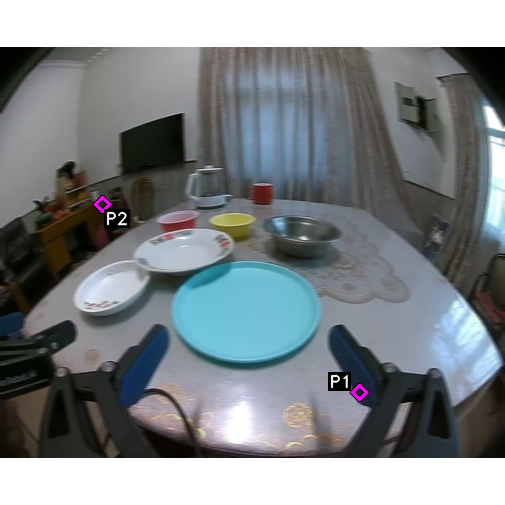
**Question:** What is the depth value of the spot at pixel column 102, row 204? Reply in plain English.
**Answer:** The depth is 223.9 centimetres.

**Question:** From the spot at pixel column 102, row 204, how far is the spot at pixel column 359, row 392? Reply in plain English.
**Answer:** ~331.6 centimetres

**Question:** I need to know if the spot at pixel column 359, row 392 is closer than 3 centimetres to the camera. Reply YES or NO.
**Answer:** NO.

